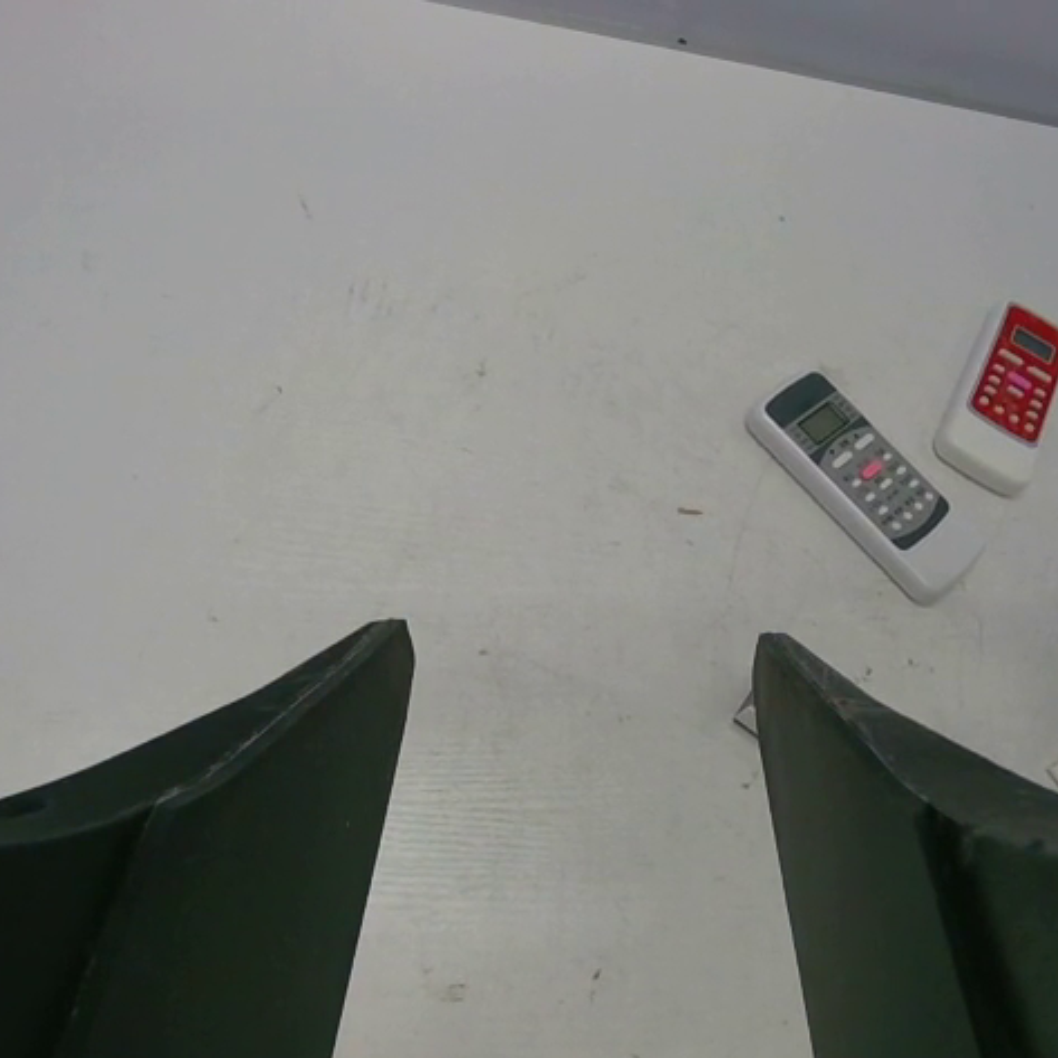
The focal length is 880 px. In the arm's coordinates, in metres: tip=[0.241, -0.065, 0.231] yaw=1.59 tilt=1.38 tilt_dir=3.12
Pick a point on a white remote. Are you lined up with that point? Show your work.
White remote: at (904, 524)
Spot straight below the gripper: (465, 849)
Offset right in the picture ≈ 0.198 m
Offset up in the picture ≈ 0.160 m
Picture right, in the arm's axes = (cos(yaw), sin(yaw)) = (cos(1.59), sin(1.59)) = (-0.019, 1.000)
Picture up, in the arm's axes = (-sin(yaw), cos(yaw)) = (-1.000, -0.019)
Move = offset right · picture right + offset up · picture up = 0.198 · (-0.019, 1.000) + 0.160 · (-1.000, -0.019) = (-0.164, 0.195) m
New position = tip + move = (0.241, -0.065) + (-0.164, 0.195) = (0.077, 0.130) m
Distance to move = √((-0.164)² + 0.195²) = 0.255 m
Lined up (within 0.02 m)? 0.255 ≥ 0.02, so no
